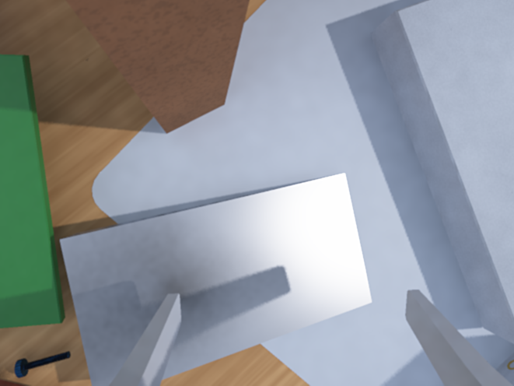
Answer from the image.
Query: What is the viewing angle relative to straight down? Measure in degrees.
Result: about 8 degrees
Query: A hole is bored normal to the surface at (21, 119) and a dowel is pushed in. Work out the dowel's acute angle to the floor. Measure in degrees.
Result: about 73 degrees
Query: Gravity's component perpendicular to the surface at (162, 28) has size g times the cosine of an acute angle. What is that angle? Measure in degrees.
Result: about 90 degrees
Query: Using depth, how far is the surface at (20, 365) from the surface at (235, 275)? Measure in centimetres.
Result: about 9.4 centimeters
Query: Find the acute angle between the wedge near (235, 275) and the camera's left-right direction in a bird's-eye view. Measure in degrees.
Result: about 12 degrees
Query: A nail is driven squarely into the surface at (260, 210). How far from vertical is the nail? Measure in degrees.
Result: about 9 degrees
